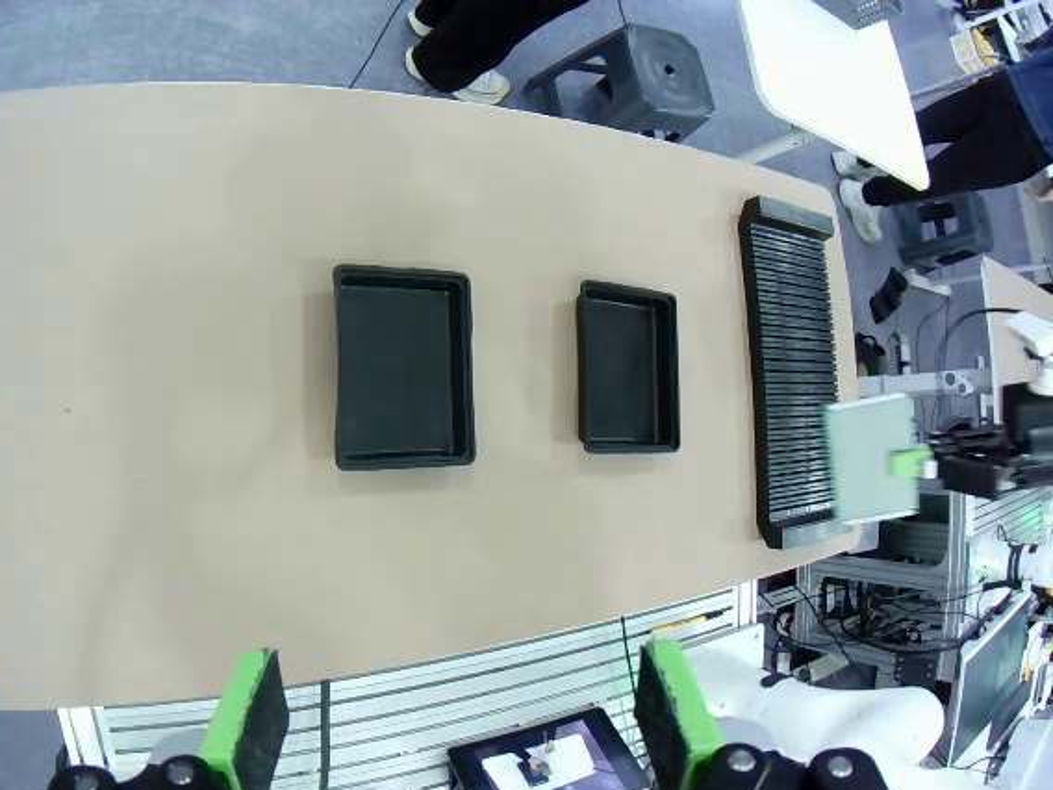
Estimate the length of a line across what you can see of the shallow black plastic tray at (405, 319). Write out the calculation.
Physical size: about 12.9 cm
Opposite edges: (339, 368), (470, 366)
Apparent size = sqrt((470 - 339)^2 + (368 - 366)^2) = 131 px
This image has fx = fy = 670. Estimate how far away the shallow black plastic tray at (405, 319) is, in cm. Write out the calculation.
Distance = focal length * physical size / apparent size = 670 * 12.9 / 131 = 66.0 cm
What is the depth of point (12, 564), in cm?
50.4
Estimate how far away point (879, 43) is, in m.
1.079
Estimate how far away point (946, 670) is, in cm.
147.4
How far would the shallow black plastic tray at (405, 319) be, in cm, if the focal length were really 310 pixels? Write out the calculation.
Distance = focal length * physical size / apparent size = 310 * 12.9 / 131 = 30.5 cm
